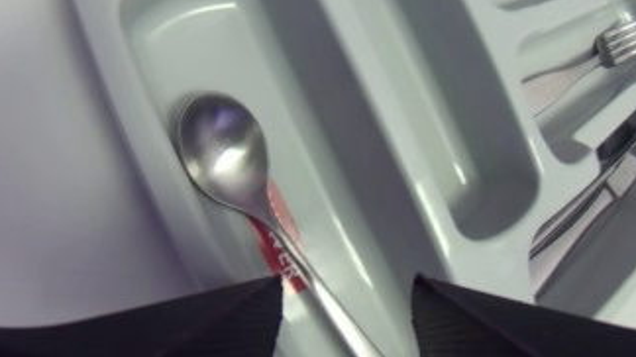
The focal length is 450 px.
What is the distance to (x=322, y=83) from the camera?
143 mm

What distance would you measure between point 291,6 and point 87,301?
0.388 ft

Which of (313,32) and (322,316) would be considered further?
(322,316)

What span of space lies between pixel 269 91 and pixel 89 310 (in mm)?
99

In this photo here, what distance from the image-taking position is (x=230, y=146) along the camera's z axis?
141mm

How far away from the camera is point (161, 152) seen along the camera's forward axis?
0.376ft

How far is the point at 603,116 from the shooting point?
200 mm

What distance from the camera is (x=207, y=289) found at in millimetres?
117

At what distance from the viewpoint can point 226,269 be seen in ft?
0.391

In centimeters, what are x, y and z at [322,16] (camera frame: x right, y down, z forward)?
(0.1, -4.8, 12.8)

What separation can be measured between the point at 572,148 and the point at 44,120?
20.3 cm

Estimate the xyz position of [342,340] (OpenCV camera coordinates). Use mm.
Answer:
(9, 61, 160)

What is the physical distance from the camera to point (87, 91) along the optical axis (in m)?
0.135

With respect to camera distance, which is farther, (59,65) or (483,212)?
(483,212)

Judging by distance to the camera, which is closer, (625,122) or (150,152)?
(150,152)

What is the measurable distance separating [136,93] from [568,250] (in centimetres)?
20.8

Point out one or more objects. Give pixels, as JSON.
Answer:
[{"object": "tray", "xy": [391, 73]}]

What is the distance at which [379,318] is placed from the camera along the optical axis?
0.166 meters
